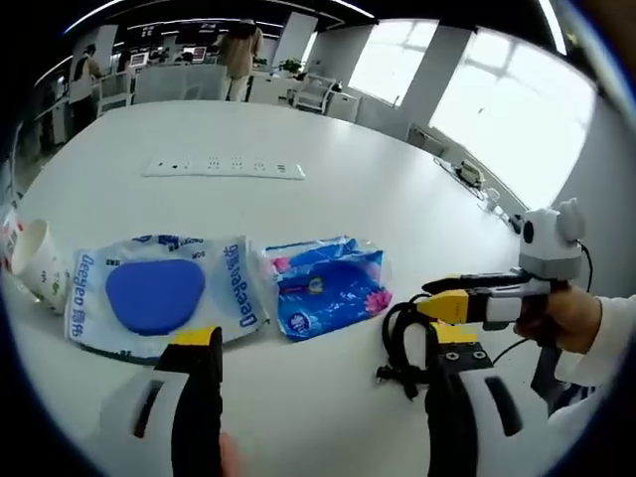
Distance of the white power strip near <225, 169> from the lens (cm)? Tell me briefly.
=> In this image, the depth of the white power strip near <225, 169> is roughly 31.7 centimeters.
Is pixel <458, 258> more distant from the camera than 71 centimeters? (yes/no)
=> no
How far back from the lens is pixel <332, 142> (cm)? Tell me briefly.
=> Pixel <332, 142> has a depth from the camera of 58.4 centimeters.
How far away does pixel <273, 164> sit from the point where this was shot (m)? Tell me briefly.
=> Looking through the camera, pixel <273, 164> is about 0.376 meters away.
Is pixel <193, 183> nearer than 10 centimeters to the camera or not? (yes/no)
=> no
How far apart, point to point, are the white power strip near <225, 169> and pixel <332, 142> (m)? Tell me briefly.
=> Between the white power strip near <225, 169> and pixel <332, 142>, the distance is 0.369 meters.
